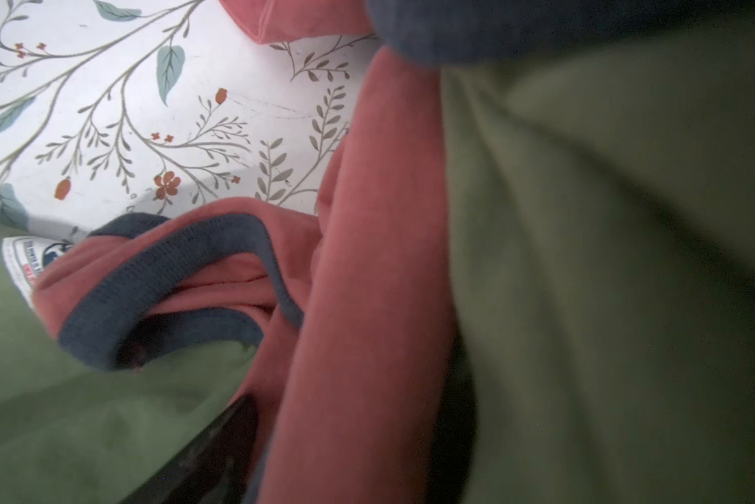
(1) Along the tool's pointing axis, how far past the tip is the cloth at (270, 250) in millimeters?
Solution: Approximately 34 millimetres
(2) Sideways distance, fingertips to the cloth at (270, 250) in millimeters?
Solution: Left: 43 millimetres
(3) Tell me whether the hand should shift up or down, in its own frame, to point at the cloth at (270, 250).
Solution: Up
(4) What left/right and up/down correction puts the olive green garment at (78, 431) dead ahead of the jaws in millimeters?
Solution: Left: 111 millimetres, down: 15 millimetres
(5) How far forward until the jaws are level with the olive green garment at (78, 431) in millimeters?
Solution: Approximately 5 millimetres
